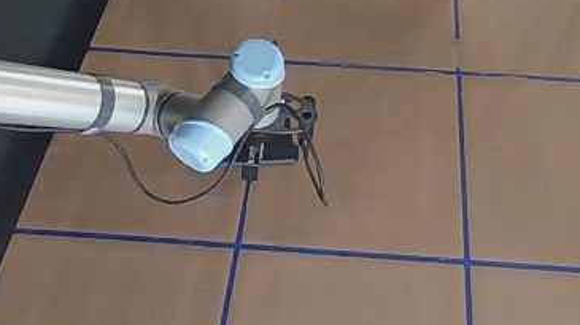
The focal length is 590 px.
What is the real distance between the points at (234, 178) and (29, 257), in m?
0.37
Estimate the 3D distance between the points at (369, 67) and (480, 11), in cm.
30.2
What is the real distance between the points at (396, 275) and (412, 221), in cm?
10.3
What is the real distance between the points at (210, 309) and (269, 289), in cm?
10.0
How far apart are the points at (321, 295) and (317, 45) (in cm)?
53.1
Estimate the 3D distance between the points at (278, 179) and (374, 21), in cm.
43.4
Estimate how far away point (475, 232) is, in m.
1.03
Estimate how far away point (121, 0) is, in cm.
135.2
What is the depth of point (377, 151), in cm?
112.9
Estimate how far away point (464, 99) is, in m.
1.20
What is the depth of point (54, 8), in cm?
130.4
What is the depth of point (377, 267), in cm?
100.3
